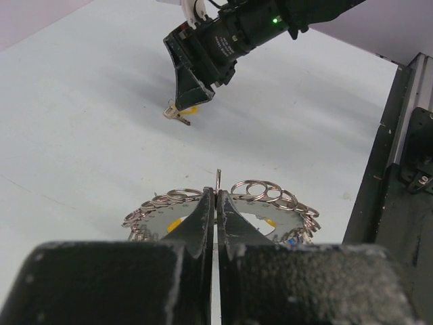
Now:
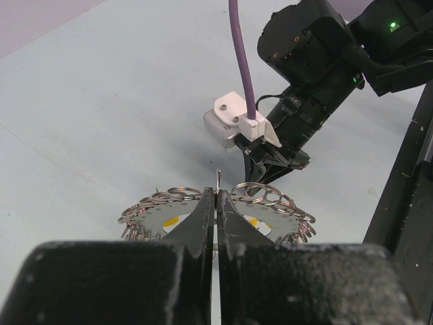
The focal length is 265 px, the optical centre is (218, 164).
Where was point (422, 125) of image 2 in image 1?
[390, 128]
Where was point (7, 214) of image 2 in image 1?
out of view
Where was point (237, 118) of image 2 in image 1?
moved
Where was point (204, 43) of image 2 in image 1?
hidden
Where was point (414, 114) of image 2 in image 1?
[382, 118]
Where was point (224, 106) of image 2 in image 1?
moved
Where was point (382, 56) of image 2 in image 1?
moved
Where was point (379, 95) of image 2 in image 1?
moved
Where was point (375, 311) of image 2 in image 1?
on the gripper
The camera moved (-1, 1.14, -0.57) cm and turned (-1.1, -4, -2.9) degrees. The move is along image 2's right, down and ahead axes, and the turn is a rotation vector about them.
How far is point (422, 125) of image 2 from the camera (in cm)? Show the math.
Match in image 1: (390, 128)
Lens distortion: small
Corrected for the turn = (390, 128) rotated by (1.1, 4, 2.9) degrees = (420, 131)
Shift in y = 131 - 125 = 6 px, too small to triangulate
Estimated depth ≈ 50.3 cm
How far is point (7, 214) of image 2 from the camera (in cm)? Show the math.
Match in image 1: out of view, so can't triangulate
Estimated depth ≈ 36.2 cm
